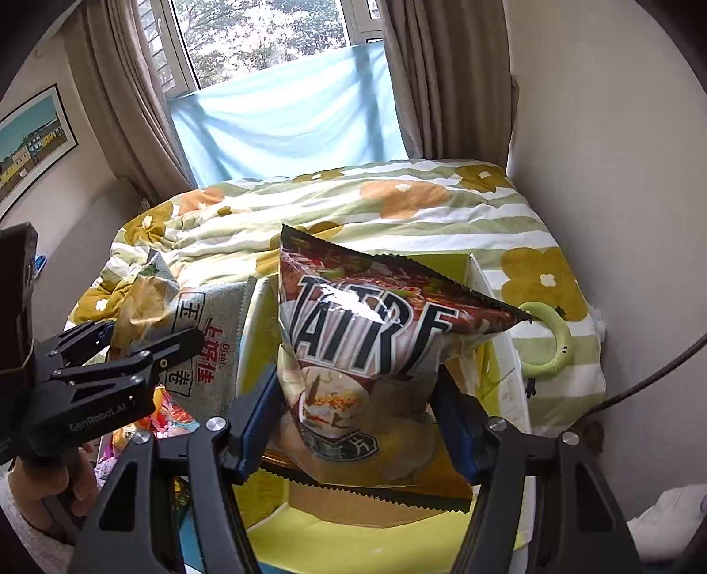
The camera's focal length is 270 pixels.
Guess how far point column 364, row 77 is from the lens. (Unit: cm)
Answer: 97.7 cm.
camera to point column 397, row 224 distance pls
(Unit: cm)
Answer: The depth is 81.2 cm.
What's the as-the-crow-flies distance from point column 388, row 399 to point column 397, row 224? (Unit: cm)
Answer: My estimate is 78.6 cm.
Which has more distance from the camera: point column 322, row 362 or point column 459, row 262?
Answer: Looks like point column 459, row 262.
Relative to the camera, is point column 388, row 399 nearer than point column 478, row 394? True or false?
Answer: True
